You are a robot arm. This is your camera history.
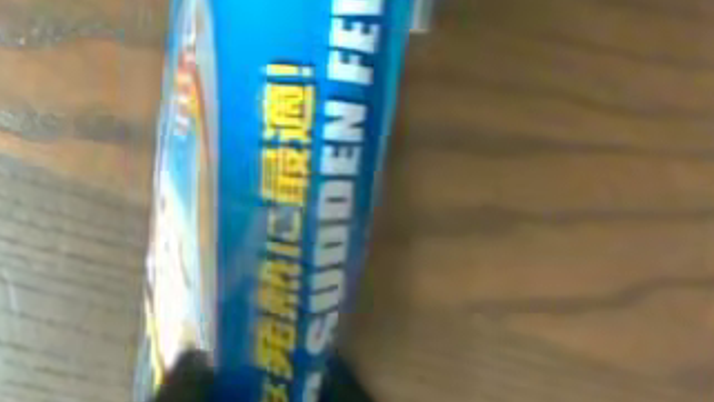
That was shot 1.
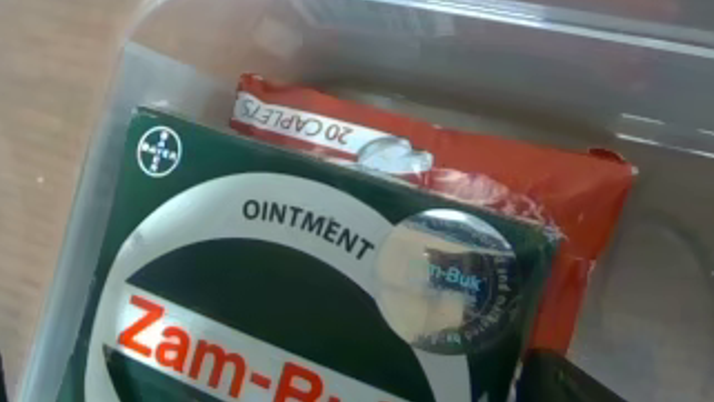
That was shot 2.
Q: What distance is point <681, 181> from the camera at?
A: Around 150 millimetres.
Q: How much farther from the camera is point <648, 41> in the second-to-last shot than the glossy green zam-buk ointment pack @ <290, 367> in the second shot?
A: 104 millimetres.
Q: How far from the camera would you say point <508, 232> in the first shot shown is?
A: Around 200 millimetres.
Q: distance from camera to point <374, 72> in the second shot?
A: Around 159 millimetres.
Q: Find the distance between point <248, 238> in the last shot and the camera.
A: Around 100 millimetres.
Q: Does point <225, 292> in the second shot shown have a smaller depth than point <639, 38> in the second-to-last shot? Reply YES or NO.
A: YES.
